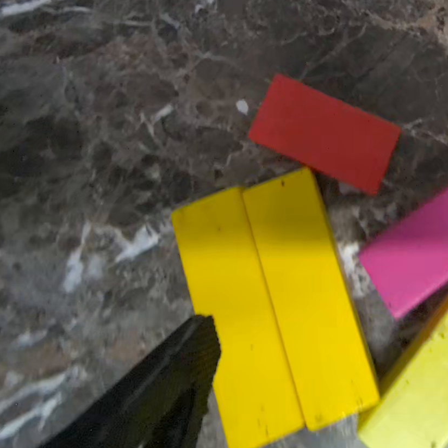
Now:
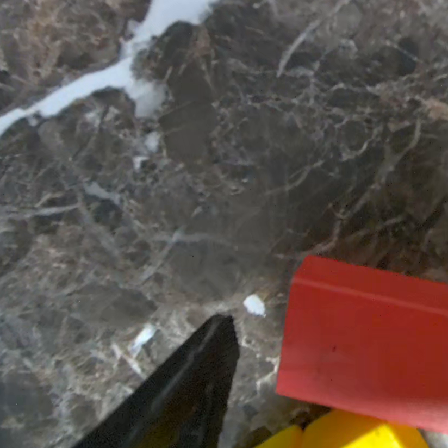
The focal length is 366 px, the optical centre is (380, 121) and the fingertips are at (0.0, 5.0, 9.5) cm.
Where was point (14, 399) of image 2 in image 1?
[57, 136]
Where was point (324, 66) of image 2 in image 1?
out of view
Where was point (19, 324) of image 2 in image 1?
[82, 87]
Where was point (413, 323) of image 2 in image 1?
[338, 112]
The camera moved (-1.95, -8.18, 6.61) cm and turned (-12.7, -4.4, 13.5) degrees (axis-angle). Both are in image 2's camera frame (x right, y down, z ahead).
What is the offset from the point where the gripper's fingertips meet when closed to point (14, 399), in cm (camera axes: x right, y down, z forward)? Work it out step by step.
Match in image 1: (57, 136)
Lens distortion: small
Corrected for the turn = (57, 136) rotated by (12.7, 4.4, -13.5) degrees = (108, 124)
Shift in y = 124 - 399 = -275 px
Pixels from centre = 124 - 121 = 3 px
Depth = (focal length * move down - pixels from centre * move ahead) / shift = (366 * (-8.18) - 3 * 6.61) / (-275) = (-2993.88 - 19.83) / (-275) = -3013.71 / (-275) = 11.0 cm
Right of the camera: about -11.0 cm
Down from the camera: about 7.9 cm
Offset = (right, down, depth) - fingertips = (-11.0, 7.9, 11.0) - (0.0, 5.0, 9.5) = (-11.0, 2.9, 1.5) cm
If I closed now, would that point be between the fingertips? no
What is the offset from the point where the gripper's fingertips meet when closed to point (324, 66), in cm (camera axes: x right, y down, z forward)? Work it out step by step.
Match in image 1: out of view, so can't triangulate
Estimated depth: about 10.2 cm
Right of the camera = (x - centre x) * depth / focal length = (324 - 380) * 10.2 / 366 = -1.6 cm
Down from the camera = (y - centre y) * depth / focal length = (66 - 121) * 10.2 / 366 = -1.5 cm
Offset = (right, down, depth) - fingertips = (-1.6, -1.5, 10.2) - (0.0, 5.0, 9.5) = (-1.6, -6.5, 0.7) cm
If I closed now, would that point be between the fingertips? no
